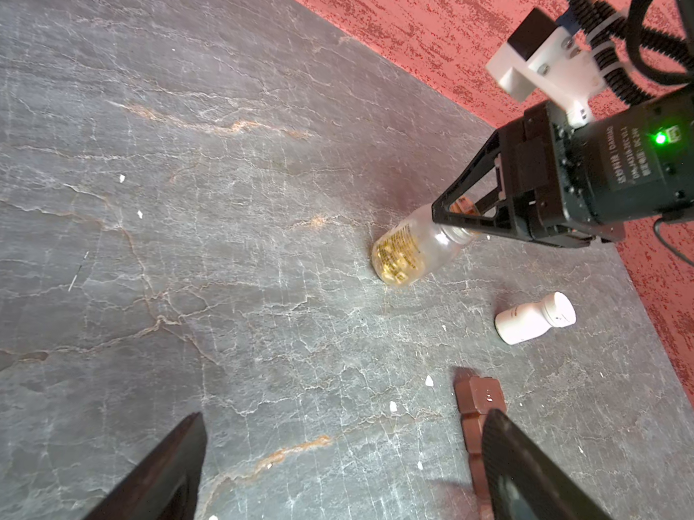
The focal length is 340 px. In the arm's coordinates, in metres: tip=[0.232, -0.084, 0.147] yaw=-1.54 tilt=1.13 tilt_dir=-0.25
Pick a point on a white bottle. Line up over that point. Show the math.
White bottle: pixel (533, 322)
Where the gripper would land: (213, 458)
Error right in the picture ≈ 0.294 m
Error up in the picture ≈ 0.117 m
Picture right, in the arm's axes = (cos(yaw), sin(yaw)) = (cos(-1.54), sin(-1.54)) = (0.031, -1.000)
Picture up, in the arm's axes = (-sin(yaw), cos(yaw)) = (1.000, 0.031)
Move = error right * picture right + error up * picture up = 0.294 * (0.031, -1.000) + 0.117 * (1.000, 0.031) = (0.126, -0.290) m
Target = tip + move = (0.232, -0.084) + (0.126, -0.290) = (0.358, -0.374) m
Distance to move = sqrt(0.126^2 + (-0.290)^2) = 0.316 m
Lined up to begin with (within 0.02 m)? 0.316 >= 0.02, so no
